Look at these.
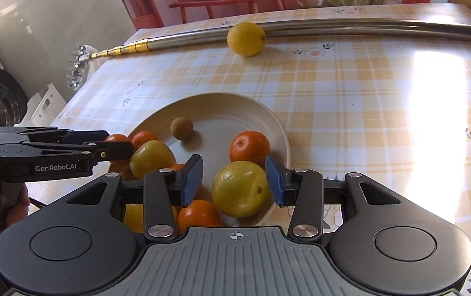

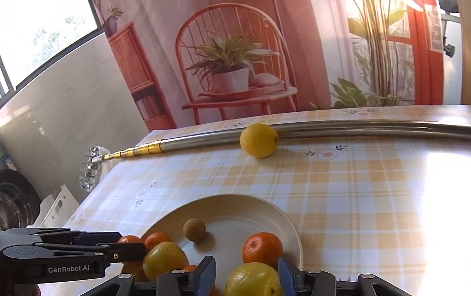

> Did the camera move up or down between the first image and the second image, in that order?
Up.
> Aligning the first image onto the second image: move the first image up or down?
Down.
